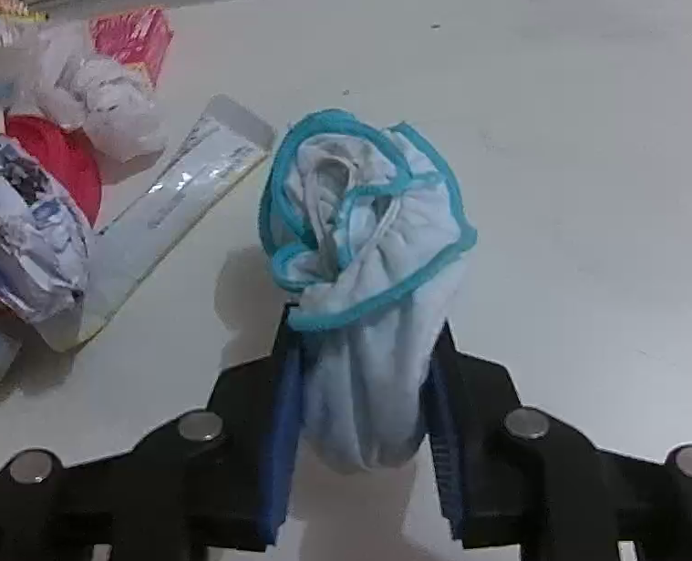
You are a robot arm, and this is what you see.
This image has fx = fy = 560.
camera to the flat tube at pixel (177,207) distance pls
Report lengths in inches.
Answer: 7.3 in
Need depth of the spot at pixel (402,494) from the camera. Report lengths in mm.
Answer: 131 mm
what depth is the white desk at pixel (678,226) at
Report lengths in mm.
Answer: 161 mm
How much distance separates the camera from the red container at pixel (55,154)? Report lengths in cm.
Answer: 17.9 cm
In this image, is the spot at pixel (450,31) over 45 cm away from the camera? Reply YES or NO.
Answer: NO
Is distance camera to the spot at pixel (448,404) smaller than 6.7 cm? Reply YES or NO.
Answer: NO
